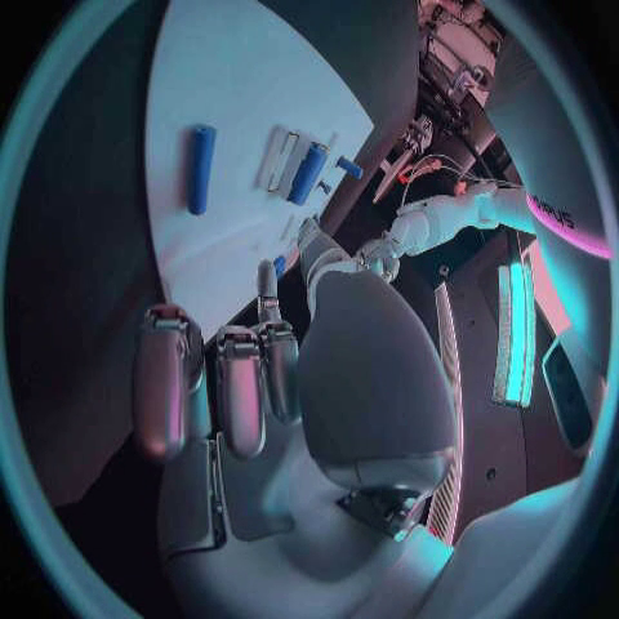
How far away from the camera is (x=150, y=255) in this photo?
0.327ft

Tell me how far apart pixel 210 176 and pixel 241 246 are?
0.110 metres

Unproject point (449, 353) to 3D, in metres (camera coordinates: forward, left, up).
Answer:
(1.898, -2.031, -0.509)

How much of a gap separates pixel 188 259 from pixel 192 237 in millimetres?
21

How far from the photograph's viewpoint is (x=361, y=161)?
0.374m

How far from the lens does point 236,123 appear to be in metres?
0.089

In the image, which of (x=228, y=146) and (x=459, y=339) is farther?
(x=459, y=339)

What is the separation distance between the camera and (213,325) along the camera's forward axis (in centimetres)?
29.4

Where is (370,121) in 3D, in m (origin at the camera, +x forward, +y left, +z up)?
(0.235, -0.123, 0.277)

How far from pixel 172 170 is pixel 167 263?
6.8cm

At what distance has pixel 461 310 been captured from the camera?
1999 millimetres

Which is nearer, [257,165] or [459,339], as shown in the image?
[257,165]

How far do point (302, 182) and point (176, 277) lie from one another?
0.505 feet

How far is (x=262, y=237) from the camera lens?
0.247 m

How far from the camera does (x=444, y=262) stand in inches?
99.15

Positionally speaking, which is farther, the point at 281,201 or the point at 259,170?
the point at 281,201

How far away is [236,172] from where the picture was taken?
123mm
